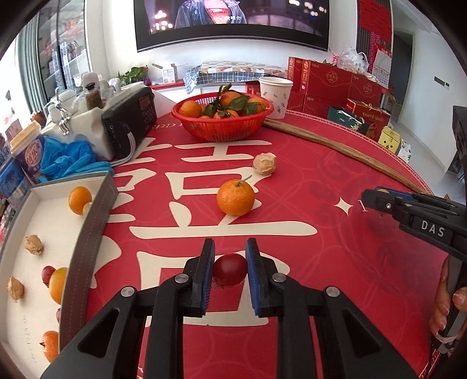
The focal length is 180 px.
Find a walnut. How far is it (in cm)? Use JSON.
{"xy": [263, 162], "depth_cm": 20.2}
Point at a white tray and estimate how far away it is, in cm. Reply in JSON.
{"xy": [78, 234], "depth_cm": 11.5}
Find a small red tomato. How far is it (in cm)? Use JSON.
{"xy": [229, 270], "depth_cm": 10.3}
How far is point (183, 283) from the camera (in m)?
0.073
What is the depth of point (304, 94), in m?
1.096
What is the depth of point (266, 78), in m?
0.317
